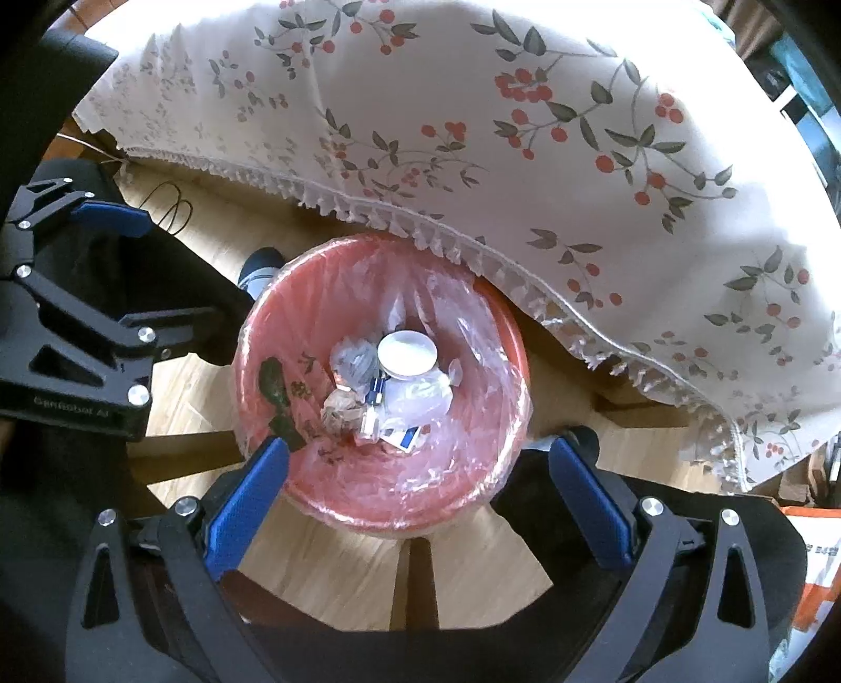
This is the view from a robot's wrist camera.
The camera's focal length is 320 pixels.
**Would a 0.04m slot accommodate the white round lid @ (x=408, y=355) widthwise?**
No.

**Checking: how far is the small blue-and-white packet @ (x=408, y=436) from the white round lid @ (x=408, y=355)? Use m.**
About 0.136m.

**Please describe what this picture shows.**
The picture shows a lined bin containing assorted rubbish on a wooden floor, beside a fringed cloth with a berry-and-leaf pattern, with black and blue gripper parts in the foreground.

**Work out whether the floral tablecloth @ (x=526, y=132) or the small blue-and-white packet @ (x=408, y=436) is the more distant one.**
The small blue-and-white packet.

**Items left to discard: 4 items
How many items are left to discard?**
There are 4 items left to discard.

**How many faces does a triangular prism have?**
A triangular prism has five faces.

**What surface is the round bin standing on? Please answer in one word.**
Floor

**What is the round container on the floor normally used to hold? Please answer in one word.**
Rubbish

